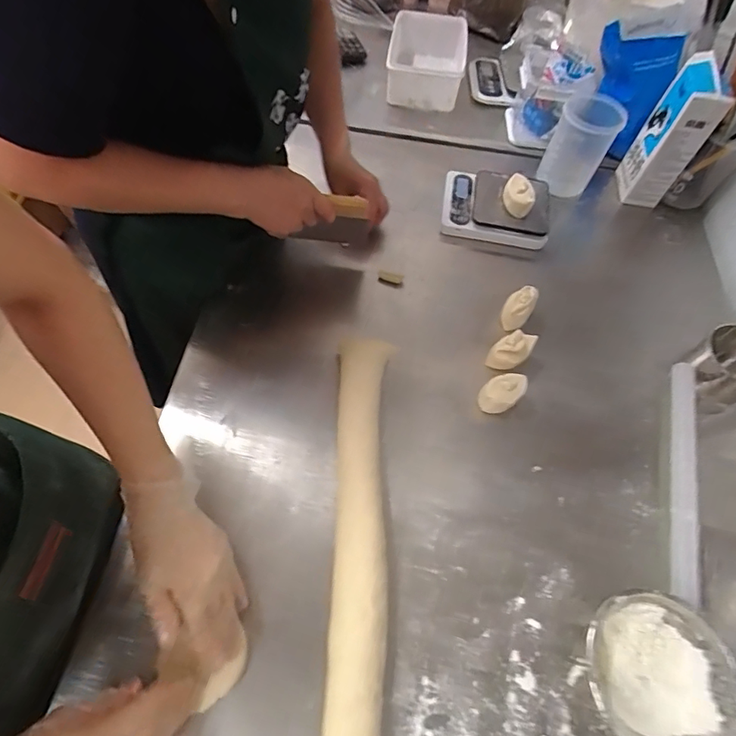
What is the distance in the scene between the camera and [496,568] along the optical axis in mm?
529

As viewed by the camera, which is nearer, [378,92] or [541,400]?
[541,400]

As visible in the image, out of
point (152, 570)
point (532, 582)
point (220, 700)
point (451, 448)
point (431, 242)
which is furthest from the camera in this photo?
point (431, 242)

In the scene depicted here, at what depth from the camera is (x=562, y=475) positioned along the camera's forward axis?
1.925 feet

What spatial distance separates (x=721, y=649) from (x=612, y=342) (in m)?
0.379

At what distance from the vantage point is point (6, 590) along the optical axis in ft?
1.274

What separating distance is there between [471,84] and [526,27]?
0.254 m

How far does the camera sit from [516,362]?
2.083 ft

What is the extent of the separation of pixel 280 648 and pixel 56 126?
0.528 m

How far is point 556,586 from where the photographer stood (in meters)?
0.522

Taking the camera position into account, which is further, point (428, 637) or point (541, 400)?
point (541, 400)

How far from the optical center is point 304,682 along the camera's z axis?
0.470m

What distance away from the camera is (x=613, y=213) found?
0.825 meters

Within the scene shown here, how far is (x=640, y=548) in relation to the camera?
0.550m

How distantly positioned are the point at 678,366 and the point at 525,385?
23.5 cm

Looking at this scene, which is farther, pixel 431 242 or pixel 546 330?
pixel 431 242

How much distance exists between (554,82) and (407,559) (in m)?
0.814

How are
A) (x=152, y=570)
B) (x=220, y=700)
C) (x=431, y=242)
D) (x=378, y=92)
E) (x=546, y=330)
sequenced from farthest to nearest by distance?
(x=378, y=92)
(x=431, y=242)
(x=546, y=330)
(x=220, y=700)
(x=152, y=570)

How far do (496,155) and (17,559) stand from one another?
3.029ft

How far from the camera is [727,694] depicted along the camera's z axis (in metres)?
0.452

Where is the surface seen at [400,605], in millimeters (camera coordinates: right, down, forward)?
(36, 257, 506)

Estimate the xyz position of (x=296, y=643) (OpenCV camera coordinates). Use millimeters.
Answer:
(-75, 289, 490)

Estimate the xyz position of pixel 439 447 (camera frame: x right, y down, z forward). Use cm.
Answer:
(9.1, 10.1, 59.7)
